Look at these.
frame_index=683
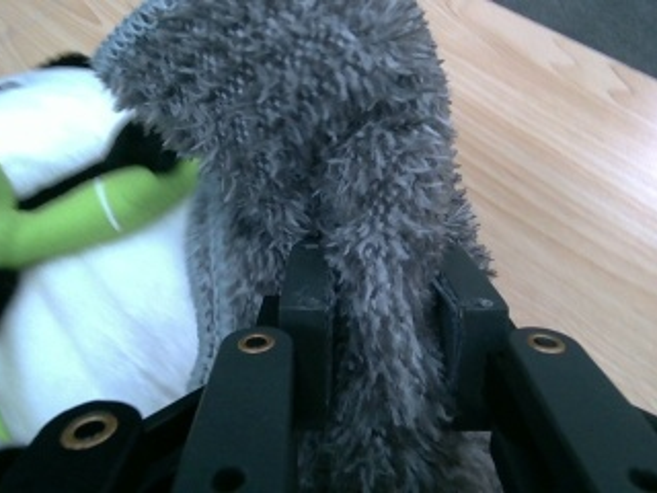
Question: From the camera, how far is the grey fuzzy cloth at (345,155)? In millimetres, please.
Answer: 89

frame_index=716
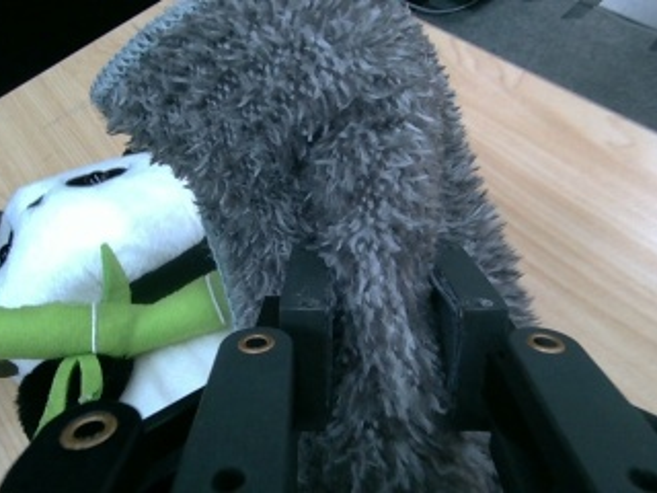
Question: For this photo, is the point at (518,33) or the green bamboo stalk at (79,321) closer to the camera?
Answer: green bamboo stalk at (79,321)

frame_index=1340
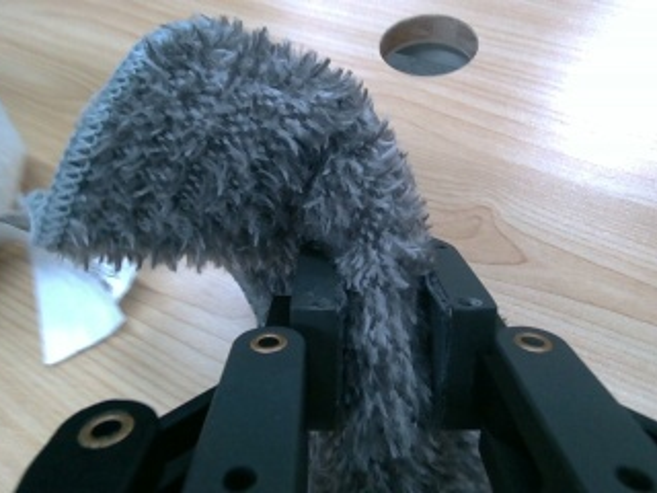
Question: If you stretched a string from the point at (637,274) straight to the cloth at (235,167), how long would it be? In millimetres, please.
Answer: 142

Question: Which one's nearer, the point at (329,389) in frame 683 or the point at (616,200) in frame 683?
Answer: point at (329,389) in frame 683

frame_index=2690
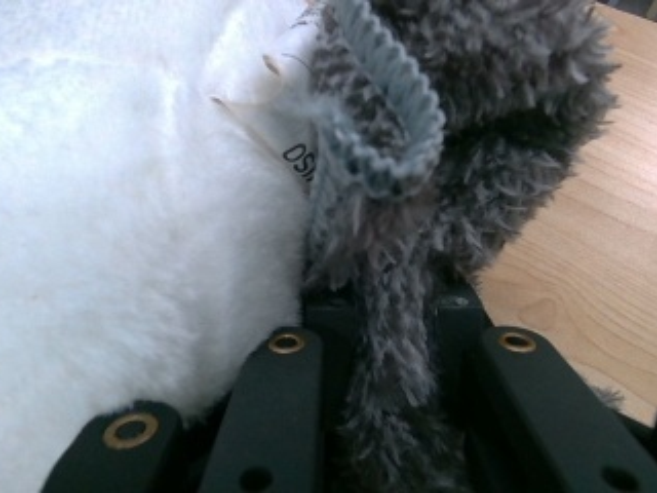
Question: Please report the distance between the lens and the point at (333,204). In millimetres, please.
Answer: 77

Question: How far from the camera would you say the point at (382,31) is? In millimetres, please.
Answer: 71

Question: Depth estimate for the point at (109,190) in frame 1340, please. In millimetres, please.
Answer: 89

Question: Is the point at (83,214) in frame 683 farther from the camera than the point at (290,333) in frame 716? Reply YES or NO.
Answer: YES

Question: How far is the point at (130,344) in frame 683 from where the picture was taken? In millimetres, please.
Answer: 133

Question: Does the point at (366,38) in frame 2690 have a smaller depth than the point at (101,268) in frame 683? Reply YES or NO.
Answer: YES

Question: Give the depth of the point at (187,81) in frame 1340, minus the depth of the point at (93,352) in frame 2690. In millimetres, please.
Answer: 25

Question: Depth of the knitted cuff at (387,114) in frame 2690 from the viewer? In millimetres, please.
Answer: 74

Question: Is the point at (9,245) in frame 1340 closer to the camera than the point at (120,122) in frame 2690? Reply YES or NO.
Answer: NO

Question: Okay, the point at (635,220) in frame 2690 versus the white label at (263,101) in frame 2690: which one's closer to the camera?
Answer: white label at (263,101) in frame 2690

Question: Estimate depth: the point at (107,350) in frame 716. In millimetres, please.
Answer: 142

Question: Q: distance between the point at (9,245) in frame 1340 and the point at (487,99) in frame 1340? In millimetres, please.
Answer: 224

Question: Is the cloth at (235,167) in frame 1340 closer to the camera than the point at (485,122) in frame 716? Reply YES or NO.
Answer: YES

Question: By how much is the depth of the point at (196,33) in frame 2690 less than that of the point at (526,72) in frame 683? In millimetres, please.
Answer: 204

